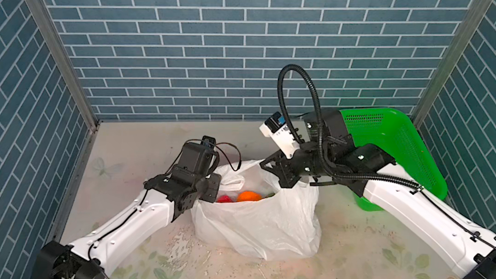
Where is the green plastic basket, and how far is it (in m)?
(419, 163), 1.043 m
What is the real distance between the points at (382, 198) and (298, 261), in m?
0.440
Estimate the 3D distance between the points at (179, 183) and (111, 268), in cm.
19.5
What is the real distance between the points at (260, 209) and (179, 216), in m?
0.243
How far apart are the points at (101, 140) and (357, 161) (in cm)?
93.0
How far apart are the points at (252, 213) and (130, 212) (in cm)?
35.4
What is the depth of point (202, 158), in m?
0.682
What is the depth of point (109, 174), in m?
1.102
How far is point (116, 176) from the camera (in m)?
1.086
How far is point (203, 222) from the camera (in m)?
0.814
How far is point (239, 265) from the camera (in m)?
0.902
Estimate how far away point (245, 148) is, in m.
1.176
